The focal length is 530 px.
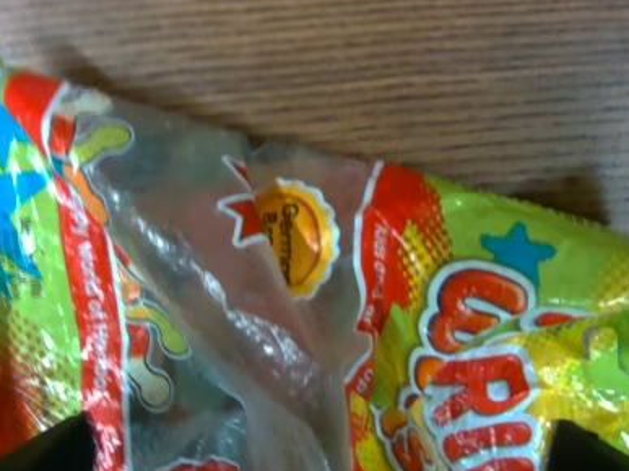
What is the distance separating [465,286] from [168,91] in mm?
79

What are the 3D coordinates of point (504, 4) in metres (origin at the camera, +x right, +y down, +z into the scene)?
(0.043, -0.053, 0.121)

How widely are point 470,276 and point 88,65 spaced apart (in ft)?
0.308

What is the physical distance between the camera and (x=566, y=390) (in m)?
0.109

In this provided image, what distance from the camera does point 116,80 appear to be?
0.120 m

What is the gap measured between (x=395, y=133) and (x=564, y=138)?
0.042 m

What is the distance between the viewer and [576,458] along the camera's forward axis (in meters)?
0.081

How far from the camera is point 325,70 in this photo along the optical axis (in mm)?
122

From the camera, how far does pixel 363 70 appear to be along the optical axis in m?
0.122

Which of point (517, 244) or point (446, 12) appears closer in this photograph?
point (517, 244)

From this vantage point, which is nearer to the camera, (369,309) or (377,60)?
(369,309)

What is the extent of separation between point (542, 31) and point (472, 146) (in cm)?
3.0

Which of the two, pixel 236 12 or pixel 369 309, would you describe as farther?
pixel 236 12

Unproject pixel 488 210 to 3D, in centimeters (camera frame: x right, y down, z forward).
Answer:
(2.9, -0.4, 8.8)

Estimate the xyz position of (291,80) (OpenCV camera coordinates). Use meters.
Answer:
(-0.005, -0.035, 0.122)

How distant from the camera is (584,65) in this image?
12.4 cm

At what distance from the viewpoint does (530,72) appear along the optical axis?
12.4 centimetres

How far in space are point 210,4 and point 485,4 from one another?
0.203 ft

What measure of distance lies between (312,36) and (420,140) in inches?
1.35

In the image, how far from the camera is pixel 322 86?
122 mm

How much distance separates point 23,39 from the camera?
11.7cm
